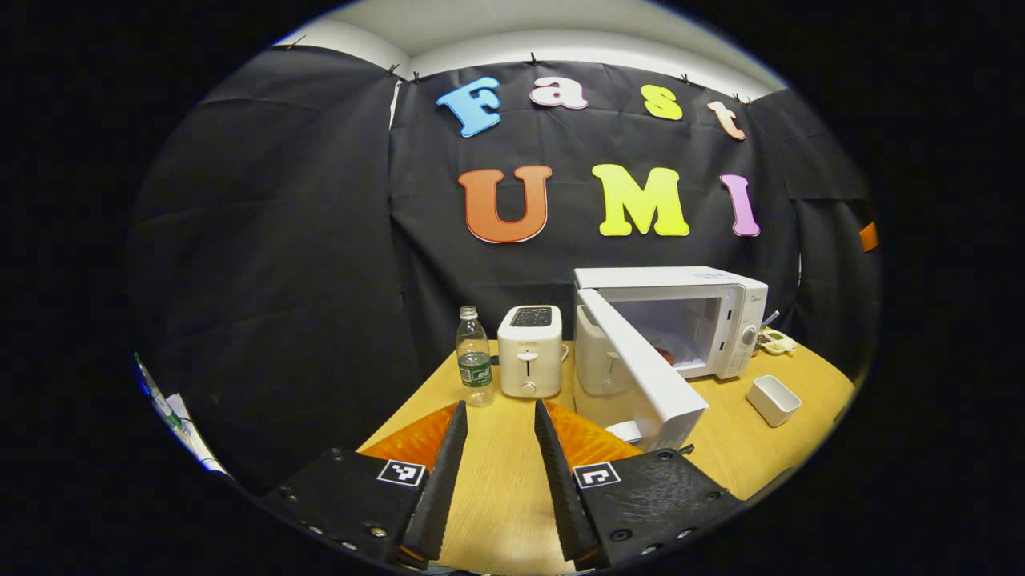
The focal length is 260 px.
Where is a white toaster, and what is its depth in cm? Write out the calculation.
Position in the image: (532, 325)
Endpoints: (499, 351), (560, 351)
Apparent span = 560 - 499 = 61 px
True span ≈ 10.9 cm
Depth = focal length * true span / apparent span = 260 * 10.9 / 61 = 46.5 cm
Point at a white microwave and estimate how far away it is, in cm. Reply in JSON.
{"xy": [667, 318], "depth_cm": 55.9}
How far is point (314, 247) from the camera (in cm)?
53.7
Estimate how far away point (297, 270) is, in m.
0.500
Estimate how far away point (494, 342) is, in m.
0.717
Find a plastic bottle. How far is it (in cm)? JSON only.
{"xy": [471, 338], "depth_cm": 41.5}
